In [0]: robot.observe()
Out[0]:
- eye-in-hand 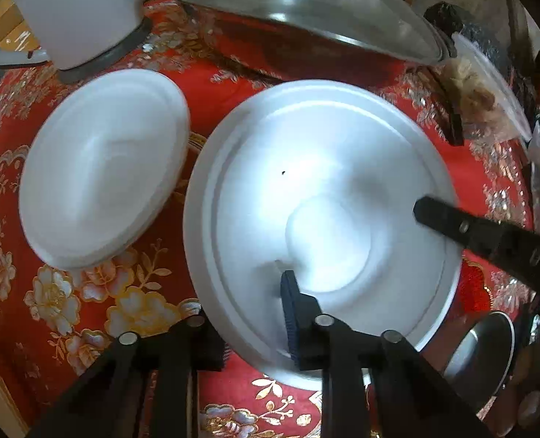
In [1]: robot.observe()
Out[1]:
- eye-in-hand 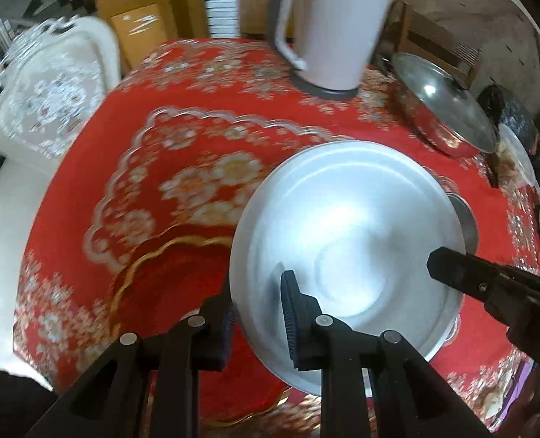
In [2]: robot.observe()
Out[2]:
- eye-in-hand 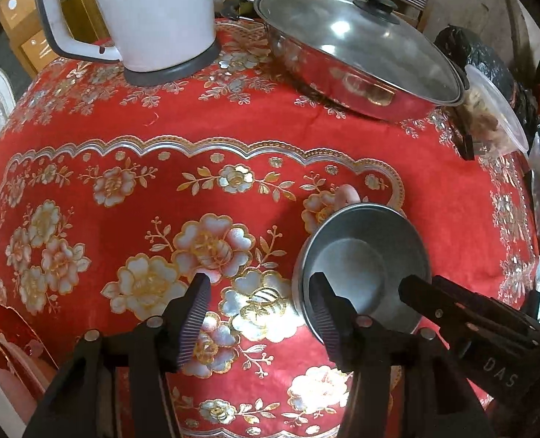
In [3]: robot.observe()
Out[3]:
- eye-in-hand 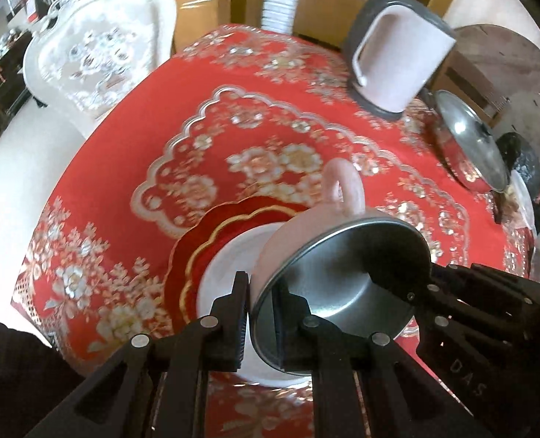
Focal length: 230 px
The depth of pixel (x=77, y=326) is 0.20 metres.
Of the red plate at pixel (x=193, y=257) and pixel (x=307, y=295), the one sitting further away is the red plate at pixel (x=193, y=257).
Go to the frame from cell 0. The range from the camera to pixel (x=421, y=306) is 0.10 metres.
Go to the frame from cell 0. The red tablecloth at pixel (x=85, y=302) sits 0.11 metres from the camera.
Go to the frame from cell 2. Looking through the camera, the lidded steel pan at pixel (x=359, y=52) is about 0.25 metres away.
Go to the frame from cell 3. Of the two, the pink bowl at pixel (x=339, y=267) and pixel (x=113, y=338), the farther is pixel (x=113, y=338).
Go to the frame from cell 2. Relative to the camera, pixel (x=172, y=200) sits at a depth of 0.18 metres.
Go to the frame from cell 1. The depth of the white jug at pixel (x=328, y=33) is 0.24 metres.
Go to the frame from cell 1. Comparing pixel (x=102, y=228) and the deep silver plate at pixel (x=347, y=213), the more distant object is pixel (x=102, y=228).
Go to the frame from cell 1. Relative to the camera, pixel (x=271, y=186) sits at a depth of 0.10 metres.
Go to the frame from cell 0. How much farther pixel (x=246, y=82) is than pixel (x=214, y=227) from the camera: 0.07 metres.
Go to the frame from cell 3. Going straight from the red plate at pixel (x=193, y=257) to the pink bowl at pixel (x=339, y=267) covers 0.12 metres.
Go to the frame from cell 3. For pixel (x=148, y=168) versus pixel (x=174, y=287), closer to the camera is pixel (x=174, y=287).
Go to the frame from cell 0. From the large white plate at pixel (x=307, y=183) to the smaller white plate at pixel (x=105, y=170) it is 0.14 metres.
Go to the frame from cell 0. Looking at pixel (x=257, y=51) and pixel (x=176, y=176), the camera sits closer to pixel (x=176, y=176).
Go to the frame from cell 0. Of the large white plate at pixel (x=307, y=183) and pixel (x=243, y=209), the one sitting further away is the large white plate at pixel (x=307, y=183).
